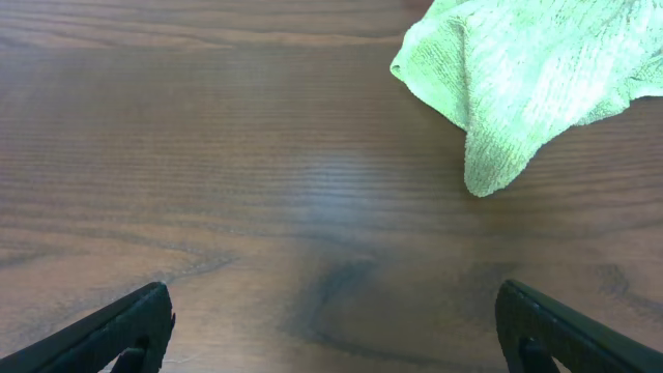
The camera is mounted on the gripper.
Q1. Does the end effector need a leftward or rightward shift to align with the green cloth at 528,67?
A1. Right.

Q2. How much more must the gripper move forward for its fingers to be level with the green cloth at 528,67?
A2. Roughly 12.4 cm.

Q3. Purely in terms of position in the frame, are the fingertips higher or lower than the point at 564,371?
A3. Higher.

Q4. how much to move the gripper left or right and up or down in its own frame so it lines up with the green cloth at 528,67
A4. 11.0 cm right and 5.4 cm up.

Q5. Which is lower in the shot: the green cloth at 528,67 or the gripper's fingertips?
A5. The gripper's fingertips.

